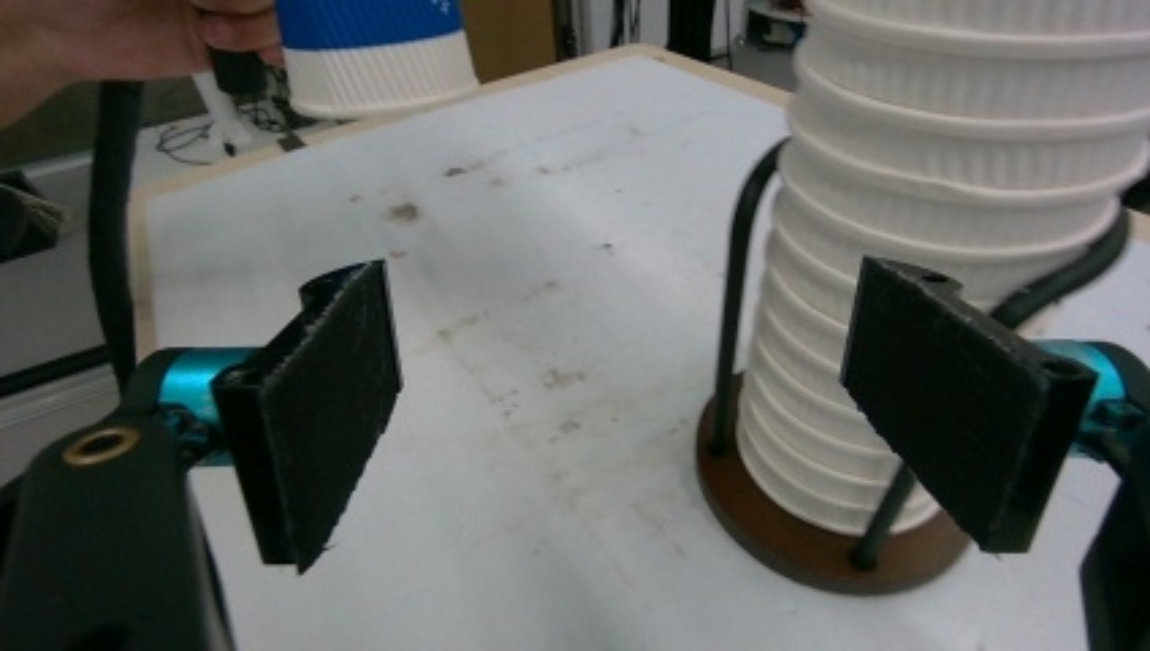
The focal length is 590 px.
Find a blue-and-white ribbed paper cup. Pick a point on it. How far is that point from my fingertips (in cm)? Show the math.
Where the fingertips would meet: at (621, 358), depth ~ 11.2 cm
Blue-and-white ribbed paper cup: at (378, 52), depth ~ 21.3 cm
Ahead = object depth - fingertip depth = 21.3 - 11.2 = 10.1 cm
Right of the fingertips ~ -8.0 cm
Down from the fingertips ~ -10.5 cm
Straight-line distance = sqrt(ahead**2 + right**2 + down**2) = sqrt(10.1**2 + (-8.0)**2 + (-10.5)**2) = 16.6 cm
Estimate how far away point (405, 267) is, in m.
0.375
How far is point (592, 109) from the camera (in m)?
0.552
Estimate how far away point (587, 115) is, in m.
0.542
